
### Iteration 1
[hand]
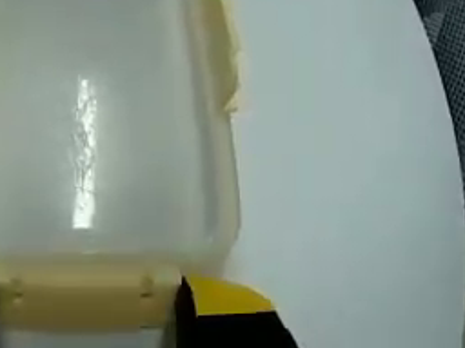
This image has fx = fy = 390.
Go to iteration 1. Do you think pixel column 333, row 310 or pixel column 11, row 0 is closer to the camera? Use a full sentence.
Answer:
Of the two, pixel column 333, row 310 and pixel column 11, row 0, the one nearest the camera is pixel column 11, row 0.
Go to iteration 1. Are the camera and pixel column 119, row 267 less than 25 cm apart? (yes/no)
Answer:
yes

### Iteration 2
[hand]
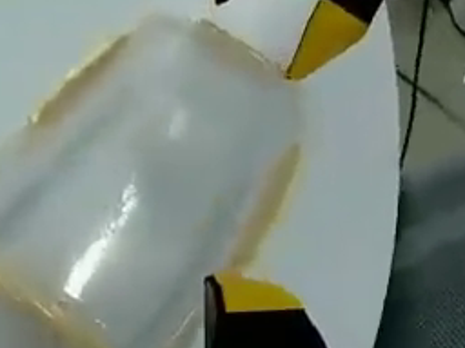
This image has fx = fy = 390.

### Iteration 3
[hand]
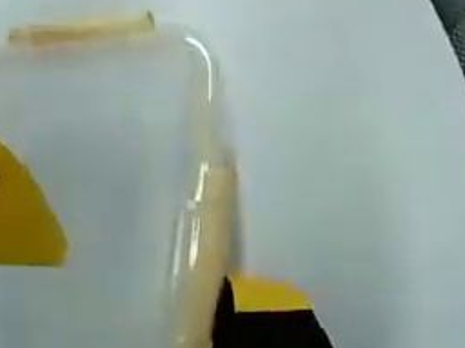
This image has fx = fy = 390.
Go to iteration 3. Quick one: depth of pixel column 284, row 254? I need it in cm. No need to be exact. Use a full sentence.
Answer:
The z-distance from the camera to pixel column 284, row 254 is 18 cm.
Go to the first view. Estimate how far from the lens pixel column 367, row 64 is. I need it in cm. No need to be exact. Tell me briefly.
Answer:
Pixel column 367, row 64 sits 19 cm from the camera.

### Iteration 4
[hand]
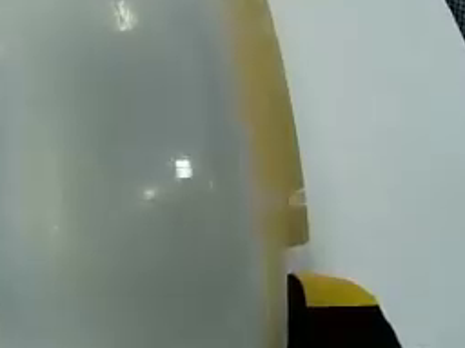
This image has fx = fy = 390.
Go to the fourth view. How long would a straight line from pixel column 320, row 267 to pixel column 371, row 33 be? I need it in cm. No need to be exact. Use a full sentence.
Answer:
As the crow flies, pixel column 320, row 267 to pixel column 371, row 33 is 11 cm.

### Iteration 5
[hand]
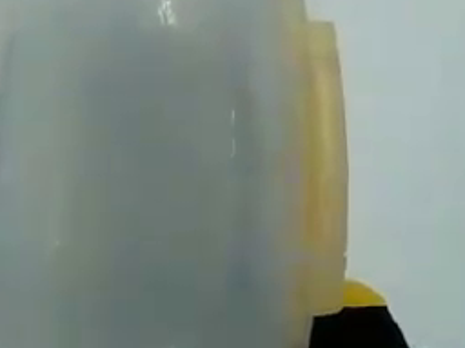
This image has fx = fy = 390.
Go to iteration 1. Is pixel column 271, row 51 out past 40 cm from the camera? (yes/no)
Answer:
no
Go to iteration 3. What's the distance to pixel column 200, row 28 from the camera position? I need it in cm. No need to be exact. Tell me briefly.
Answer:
The scene depth at pixel column 200, row 28 is 21 cm.
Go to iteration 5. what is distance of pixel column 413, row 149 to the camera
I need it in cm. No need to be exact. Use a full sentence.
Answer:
Looking through the camera, pixel column 413, row 149 is about 16 cm away.
